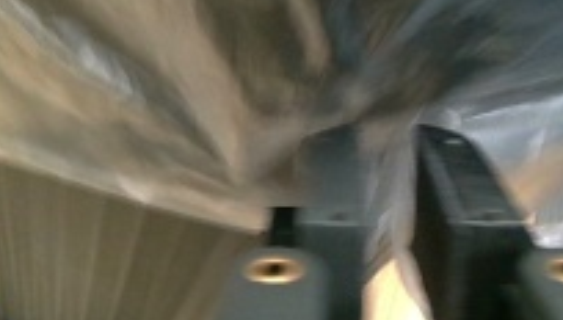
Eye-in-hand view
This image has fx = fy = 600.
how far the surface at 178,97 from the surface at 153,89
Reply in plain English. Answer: Close to 0.5 cm.
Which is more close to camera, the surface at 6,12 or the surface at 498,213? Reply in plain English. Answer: The closer one is the surface at 498,213.
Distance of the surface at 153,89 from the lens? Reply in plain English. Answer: 11.0 cm, roughly.
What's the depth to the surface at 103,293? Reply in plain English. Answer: 21.7 cm from the camera.
